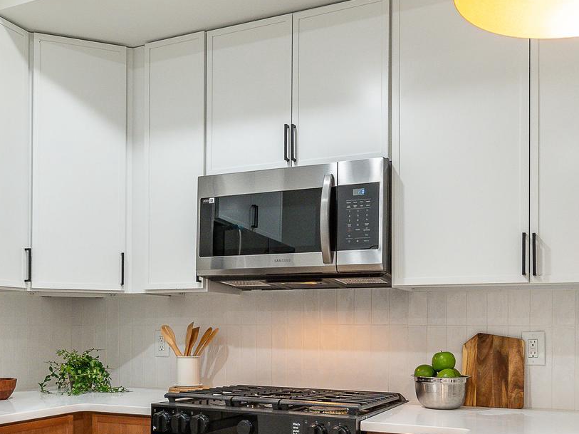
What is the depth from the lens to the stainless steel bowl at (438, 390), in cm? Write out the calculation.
Edges: (415, 392), (466, 391)
True size parallel to the image plane ~ 18.2 cm
Size in pixels = sqrt((466 - 415)**2 + (392 - 391)**2) = 51 px
Focal length ~ 700 px
Distance = focal length * true size / size in pixels = 700 * 18.2 / 51 = 249.8 cm
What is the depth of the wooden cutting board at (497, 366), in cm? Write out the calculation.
Edges: (492, 334), (492, 407)
True size parallel to the image plane ~ 27.7 cm
Size in pixels = 407 - 334 = 73 px
Distance = focal length * true size / size in pixels = 700 * 27.7 / 73 = 265.6 cm
